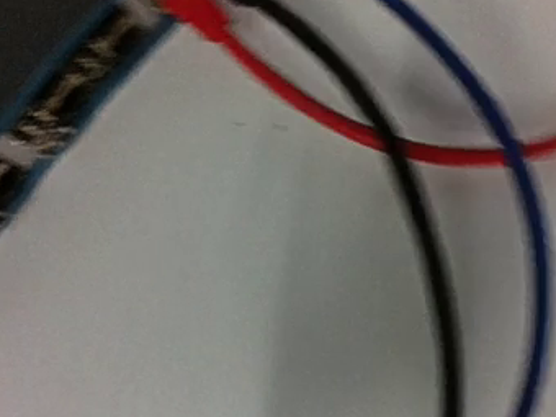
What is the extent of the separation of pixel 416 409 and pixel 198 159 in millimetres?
111

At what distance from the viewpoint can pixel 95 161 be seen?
205mm

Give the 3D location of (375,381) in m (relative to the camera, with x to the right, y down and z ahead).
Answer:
(0.030, 0.055, 0.169)

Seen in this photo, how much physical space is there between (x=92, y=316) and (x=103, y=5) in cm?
10.6

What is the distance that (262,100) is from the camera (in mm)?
195

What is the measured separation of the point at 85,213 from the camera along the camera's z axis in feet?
0.663

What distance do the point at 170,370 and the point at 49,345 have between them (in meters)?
0.051

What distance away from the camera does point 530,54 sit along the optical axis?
179 millimetres

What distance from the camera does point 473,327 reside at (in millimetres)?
166

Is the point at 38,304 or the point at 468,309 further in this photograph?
the point at 38,304

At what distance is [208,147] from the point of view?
19.6 cm

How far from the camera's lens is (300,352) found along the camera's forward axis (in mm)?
176

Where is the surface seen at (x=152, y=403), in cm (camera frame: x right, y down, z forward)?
(-4.5, 6.6, 18.4)

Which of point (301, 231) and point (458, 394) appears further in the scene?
point (301, 231)

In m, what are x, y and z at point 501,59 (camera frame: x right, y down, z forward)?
(0.076, -0.053, 0.181)

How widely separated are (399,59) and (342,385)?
0.111 metres

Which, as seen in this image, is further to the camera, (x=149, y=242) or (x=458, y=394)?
(x=149, y=242)

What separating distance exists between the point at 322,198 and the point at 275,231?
0.74 inches

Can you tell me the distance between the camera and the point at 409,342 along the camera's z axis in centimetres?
16.9

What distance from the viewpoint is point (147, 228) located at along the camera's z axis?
19.5 cm

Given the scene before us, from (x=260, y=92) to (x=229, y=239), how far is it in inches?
2.07
